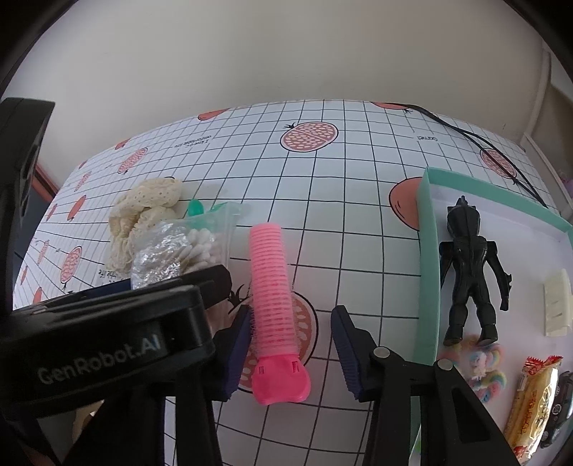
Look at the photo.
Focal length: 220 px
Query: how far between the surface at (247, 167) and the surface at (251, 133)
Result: I get 7.1 centimetres.
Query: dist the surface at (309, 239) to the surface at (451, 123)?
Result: Close to 28.9 centimetres.
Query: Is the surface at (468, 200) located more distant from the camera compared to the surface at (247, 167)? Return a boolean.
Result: False
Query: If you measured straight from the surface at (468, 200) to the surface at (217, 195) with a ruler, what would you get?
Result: 22.9 centimetres
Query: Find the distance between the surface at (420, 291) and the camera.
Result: Looks like 12.2 centimetres.
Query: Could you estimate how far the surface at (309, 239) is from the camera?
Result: I'd say 15.6 centimetres.
